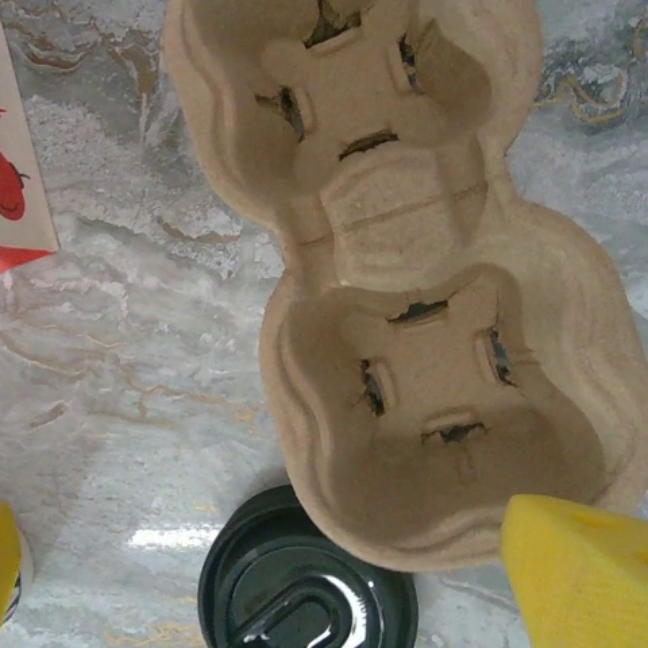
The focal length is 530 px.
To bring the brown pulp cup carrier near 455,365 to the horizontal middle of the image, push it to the left.
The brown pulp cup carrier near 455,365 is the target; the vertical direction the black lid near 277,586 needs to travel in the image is up.
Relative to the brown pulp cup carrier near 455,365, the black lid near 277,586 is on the left in the image.
